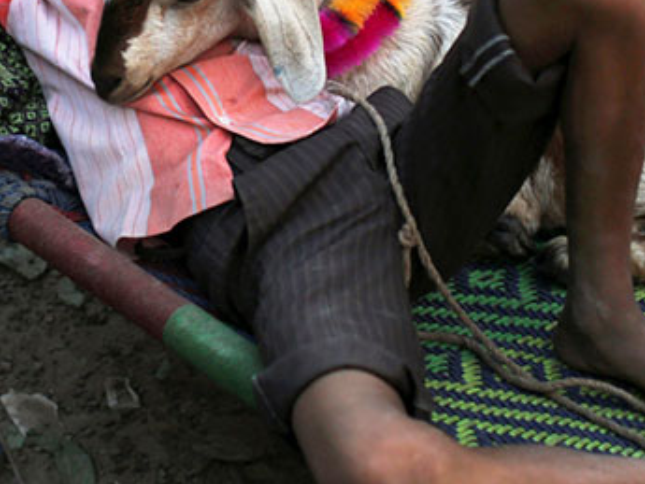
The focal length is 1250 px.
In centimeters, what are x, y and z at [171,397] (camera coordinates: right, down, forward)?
(-38, 38, 312)

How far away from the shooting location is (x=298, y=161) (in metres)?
2.18

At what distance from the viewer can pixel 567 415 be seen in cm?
208

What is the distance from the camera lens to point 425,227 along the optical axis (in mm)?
2176

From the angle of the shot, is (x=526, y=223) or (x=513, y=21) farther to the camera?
(x=526, y=223)

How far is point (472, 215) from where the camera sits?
2.13m

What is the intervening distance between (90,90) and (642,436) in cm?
116

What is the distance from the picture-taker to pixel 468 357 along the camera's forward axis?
88.0 inches

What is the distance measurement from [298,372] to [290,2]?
0.66 metres

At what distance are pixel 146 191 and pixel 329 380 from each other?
2.06 feet

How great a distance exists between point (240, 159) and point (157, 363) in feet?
3.62

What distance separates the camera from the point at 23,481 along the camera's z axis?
2888mm

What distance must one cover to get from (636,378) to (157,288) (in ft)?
2.63

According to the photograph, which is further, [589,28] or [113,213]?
[113,213]

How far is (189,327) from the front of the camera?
82.6 inches

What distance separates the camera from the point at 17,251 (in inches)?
138

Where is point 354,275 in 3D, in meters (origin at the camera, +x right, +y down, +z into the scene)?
(0.05, 0.05, 2.04)

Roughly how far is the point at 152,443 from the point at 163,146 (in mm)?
983

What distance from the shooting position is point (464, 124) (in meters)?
1.99

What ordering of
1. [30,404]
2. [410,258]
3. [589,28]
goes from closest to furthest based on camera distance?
1. [589,28]
2. [410,258]
3. [30,404]

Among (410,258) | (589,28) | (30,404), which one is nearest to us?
(589,28)

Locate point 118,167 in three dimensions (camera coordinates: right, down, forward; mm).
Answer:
(-383, -140, 2325)

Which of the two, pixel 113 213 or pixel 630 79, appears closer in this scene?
pixel 630 79
